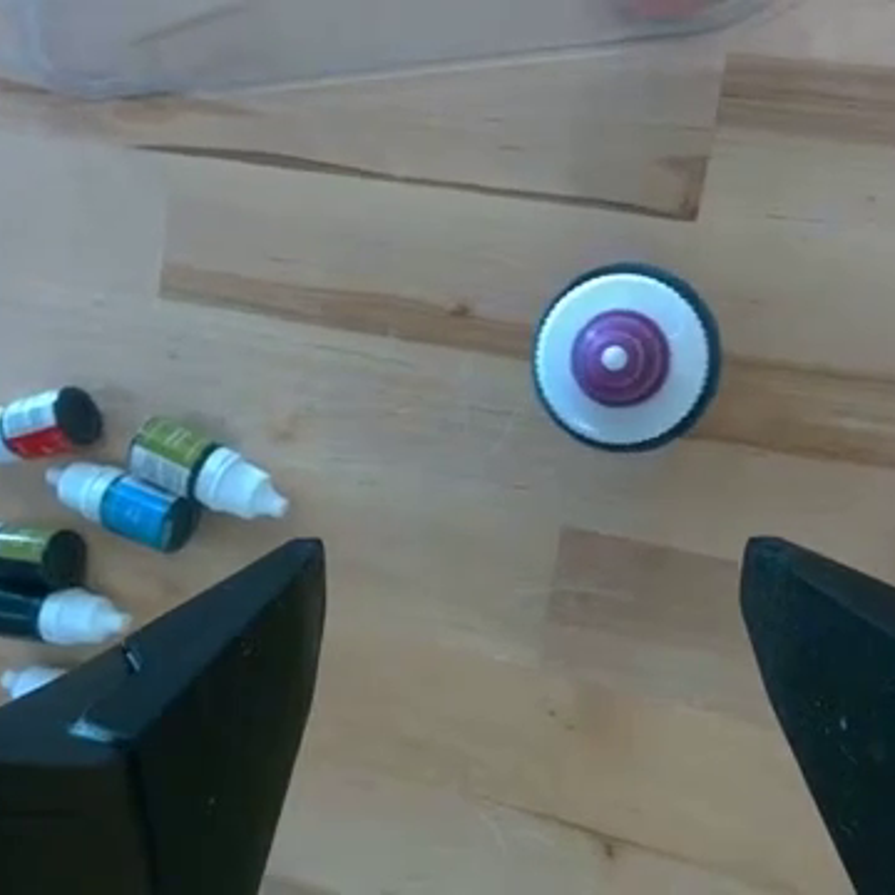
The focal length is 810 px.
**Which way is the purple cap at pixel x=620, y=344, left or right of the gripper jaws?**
Right, as far as I can tell.

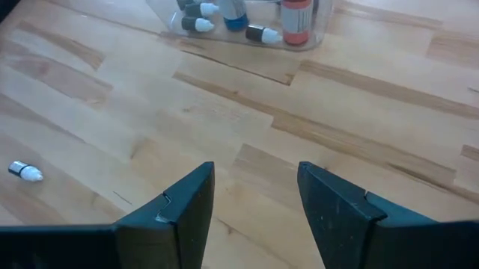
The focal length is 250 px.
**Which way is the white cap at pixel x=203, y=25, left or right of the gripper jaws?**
Left, as far as I can tell.

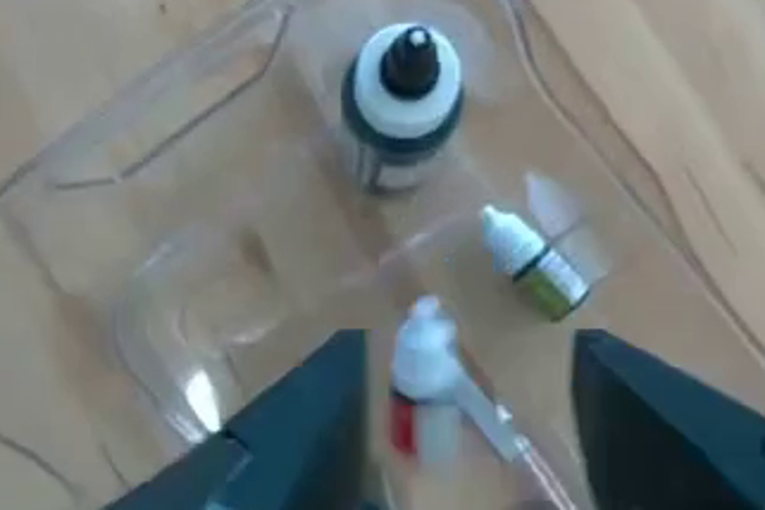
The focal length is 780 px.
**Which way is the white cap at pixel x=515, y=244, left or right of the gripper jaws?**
Right, as far as I can tell.

